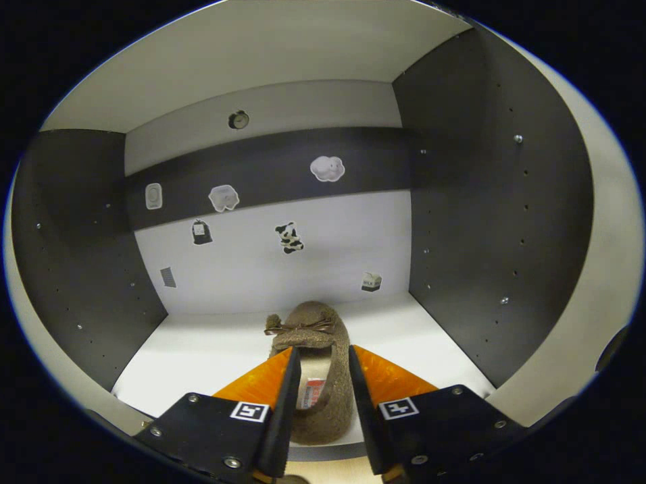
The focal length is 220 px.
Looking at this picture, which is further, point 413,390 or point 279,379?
point 279,379

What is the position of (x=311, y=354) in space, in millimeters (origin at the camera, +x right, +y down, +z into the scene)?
(-11, 131, 193)

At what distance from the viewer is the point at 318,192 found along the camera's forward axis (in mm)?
333

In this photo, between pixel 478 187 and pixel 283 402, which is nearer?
pixel 283 402

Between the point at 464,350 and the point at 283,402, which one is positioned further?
the point at 464,350

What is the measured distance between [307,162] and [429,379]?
15.18 inches

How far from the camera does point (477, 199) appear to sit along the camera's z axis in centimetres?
18.2

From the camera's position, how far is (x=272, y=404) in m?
0.071

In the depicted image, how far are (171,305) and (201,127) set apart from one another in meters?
0.414

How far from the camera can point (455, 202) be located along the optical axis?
0.734 feet

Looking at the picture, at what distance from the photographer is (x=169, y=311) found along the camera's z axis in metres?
0.377

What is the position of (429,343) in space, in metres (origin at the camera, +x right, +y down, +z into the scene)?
(0.155, 0.165, 0.253)

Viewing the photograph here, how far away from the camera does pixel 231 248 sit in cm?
34.9

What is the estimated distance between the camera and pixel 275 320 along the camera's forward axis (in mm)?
232

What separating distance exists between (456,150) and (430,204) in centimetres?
10.8

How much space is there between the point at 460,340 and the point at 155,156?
1.965 feet

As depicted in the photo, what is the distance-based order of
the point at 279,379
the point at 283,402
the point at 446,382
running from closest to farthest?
the point at 283,402, the point at 279,379, the point at 446,382

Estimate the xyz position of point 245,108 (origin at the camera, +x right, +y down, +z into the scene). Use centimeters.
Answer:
(-12.6, -25.2, 27.4)

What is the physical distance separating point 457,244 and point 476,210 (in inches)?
2.42

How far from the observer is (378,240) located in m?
0.367

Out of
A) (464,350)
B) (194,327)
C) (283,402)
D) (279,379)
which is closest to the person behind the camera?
(283,402)

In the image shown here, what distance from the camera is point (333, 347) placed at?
19.7 centimetres

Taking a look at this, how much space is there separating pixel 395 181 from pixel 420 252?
5.62 inches
